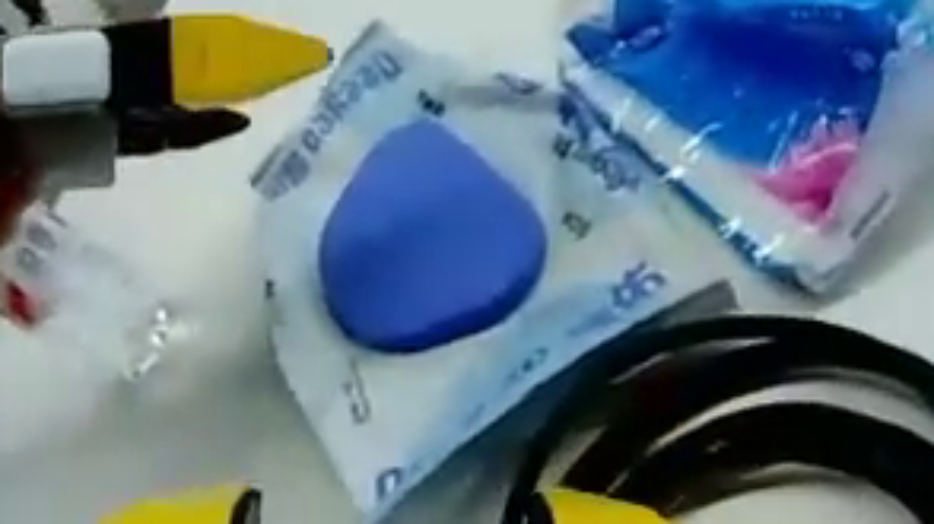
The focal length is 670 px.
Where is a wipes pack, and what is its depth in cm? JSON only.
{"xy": [462, 236], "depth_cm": 20.7}
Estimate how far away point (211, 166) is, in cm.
42.8
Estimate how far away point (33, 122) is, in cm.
18.6
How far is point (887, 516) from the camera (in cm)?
9.1
